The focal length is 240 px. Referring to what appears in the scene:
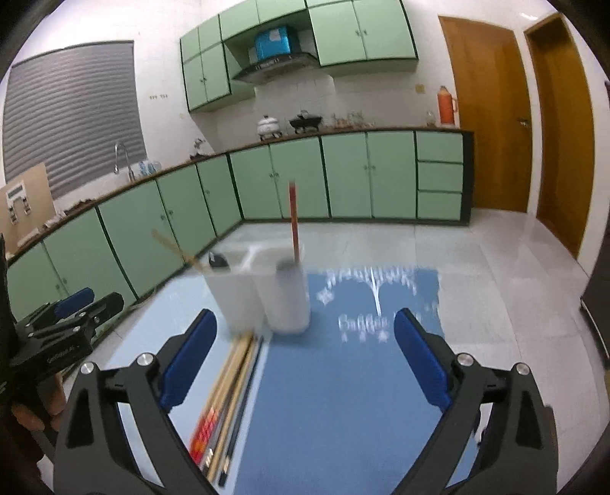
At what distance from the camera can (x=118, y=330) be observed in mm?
1068

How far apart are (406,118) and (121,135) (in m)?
2.596

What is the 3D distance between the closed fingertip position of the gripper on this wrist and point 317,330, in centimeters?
23.0

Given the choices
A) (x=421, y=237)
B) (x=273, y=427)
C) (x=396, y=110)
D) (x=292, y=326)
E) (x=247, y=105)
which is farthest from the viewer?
(x=247, y=105)

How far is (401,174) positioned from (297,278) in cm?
159.3

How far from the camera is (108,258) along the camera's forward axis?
41.86 inches

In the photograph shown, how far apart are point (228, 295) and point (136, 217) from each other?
54.51 inches

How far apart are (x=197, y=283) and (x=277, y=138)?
1.716 metres

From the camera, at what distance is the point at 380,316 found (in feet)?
1.124

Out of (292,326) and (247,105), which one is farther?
(247,105)

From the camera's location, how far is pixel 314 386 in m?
0.255

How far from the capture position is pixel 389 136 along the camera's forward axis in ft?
4.860

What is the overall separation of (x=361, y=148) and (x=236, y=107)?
1686mm

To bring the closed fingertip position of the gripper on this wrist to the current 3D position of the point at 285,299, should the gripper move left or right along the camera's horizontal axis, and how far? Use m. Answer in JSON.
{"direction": "left", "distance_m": 0.029}

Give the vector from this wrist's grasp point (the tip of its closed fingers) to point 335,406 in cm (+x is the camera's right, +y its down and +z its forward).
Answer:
(3.3, 14.7, 9.6)

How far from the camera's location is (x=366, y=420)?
0.201 meters

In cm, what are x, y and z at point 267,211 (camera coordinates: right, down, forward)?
(-37.4, -36.2, 221.3)

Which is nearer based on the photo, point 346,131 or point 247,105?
point 346,131

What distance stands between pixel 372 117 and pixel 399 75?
0.522 metres

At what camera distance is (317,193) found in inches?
76.23

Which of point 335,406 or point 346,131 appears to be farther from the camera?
point 346,131

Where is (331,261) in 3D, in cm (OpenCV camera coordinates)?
(16.4, 7.6, 147.5)

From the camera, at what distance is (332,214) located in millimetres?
1981

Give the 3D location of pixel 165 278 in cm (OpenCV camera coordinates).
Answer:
(-102.9, 21.4, 148.5)

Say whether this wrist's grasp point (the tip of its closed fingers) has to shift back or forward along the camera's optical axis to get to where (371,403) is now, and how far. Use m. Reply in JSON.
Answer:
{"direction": "forward", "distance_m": 0.091}

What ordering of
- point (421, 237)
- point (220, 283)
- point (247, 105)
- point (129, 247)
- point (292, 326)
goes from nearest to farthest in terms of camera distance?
1. point (220, 283)
2. point (292, 326)
3. point (129, 247)
4. point (421, 237)
5. point (247, 105)

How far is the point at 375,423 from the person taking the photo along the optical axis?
7.73 inches
